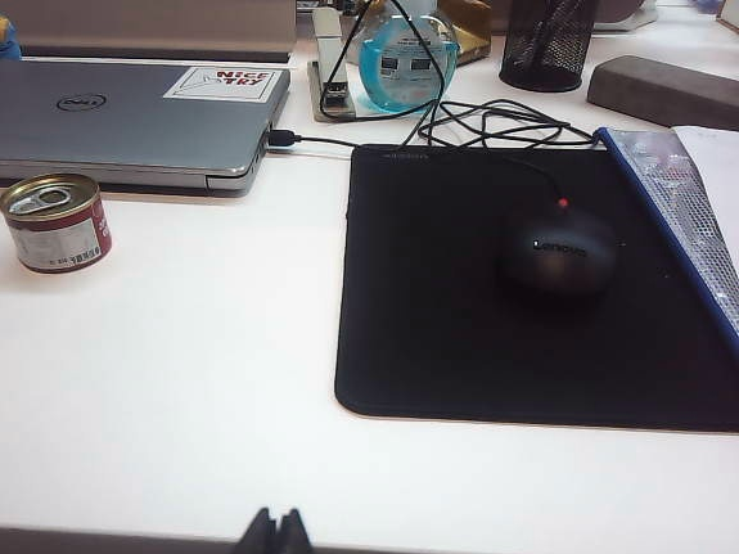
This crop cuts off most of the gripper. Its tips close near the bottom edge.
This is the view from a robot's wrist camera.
Query: Is the TCP nearer the laptop at (140,125) or the can at (54,215)?
Result: Out of the laptop at (140,125) and the can at (54,215), the TCP is closer to the can.
